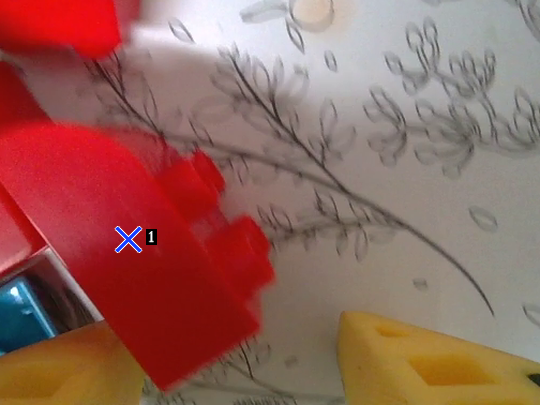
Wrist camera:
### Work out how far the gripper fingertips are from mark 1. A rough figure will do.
about 4 cm

